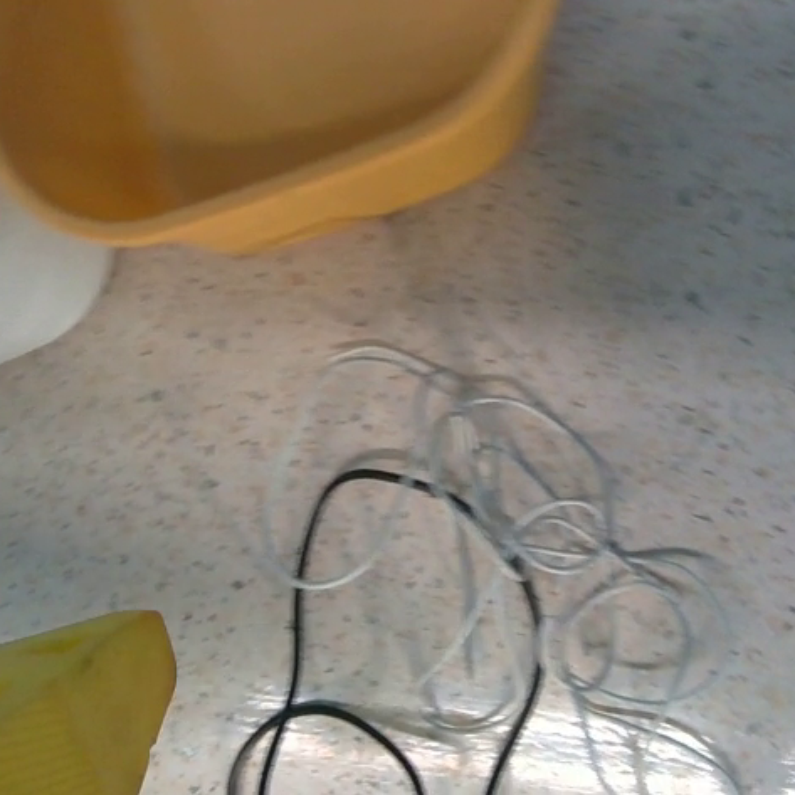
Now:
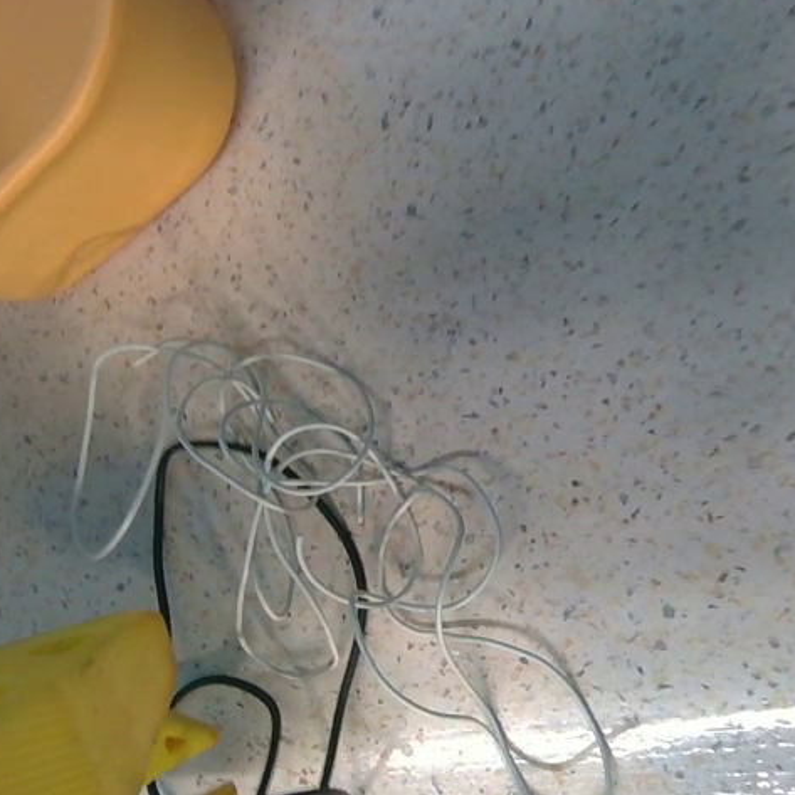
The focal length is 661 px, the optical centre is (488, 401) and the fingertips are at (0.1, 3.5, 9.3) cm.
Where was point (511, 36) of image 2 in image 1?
out of view
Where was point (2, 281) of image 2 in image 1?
[232, 240]
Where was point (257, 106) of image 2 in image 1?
[541, 130]
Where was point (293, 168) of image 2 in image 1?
[567, 209]
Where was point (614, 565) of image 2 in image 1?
out of view
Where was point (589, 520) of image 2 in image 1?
out of view
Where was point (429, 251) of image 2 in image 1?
[701, 344]
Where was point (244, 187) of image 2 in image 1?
[503, 209]
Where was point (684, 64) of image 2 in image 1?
out of view
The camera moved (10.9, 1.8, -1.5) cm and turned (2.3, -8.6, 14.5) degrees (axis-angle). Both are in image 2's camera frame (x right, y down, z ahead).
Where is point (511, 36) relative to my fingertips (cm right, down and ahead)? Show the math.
In image 1: out of view, so can't triangulate
Estimated depth ≈ 19.9 cm
Right of the camera = (x − centre x) × depth / focal length = (511 − 488) × 19.9 / 661 = 0.7 cm
Down from the camera = (y − centre y) × depth / focal length = (36 − 401) × 19.9 / 661 = -11.0 cm
From the fingertips = (right, down, depth) − fingertips = (0.7, -11.0, 19.9) − (0.1, 3.5, 9.3) = (0.6, -14.5, 10.6) cm
If I closed now, would that point be between the fingertips? no
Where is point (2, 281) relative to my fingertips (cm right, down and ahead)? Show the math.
In image 1: (232, 240)
Lens distortion: small
With the camera's turn undone = (232, 240) rotated by (-2.3, 8.6, -14.5) degrees = (314, 328)
Shift in x = 314 − 2 = 312 px
Pixels from centre = 314 − 488 = -174 px
Depth = (focal length × move right − pixels from centre × move ahead) / shift = (661 × 10.9 − (-174) × (-1.5)) / 312 = (7204.9 − 261) / 312 = 6943.9 / 312 = 22.3 cm
Right of the camera ≈ -16.7 cm
Down from the camera ≈ -4.1 cm
From the fingertips = (right, down, depth) − fingertips = (-16.7, -4.1, 22.3) − (0.1, 3.5, 9.3) = (-16.8, -7.6, 13.0) cm
If I closed now, would that point be between the fingertips? no
